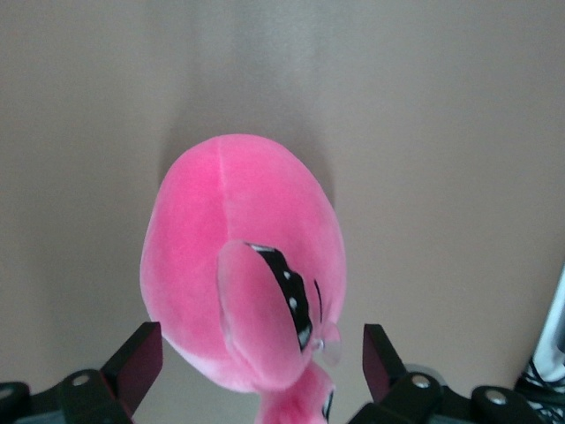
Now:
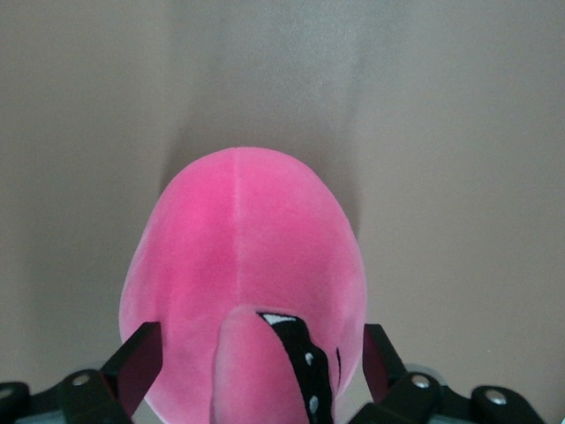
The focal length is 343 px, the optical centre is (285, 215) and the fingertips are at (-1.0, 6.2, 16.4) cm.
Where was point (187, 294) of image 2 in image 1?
[191, 248]
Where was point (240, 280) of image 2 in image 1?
[230, 231]
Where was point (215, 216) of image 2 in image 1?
[206, 188]
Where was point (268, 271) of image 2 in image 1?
[252, 223]
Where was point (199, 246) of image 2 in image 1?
[196, 212]
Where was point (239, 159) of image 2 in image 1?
[222, 143]
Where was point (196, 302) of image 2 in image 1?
[198, 252]
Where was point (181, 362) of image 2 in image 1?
[192, 300]
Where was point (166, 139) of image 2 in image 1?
[158, 137]
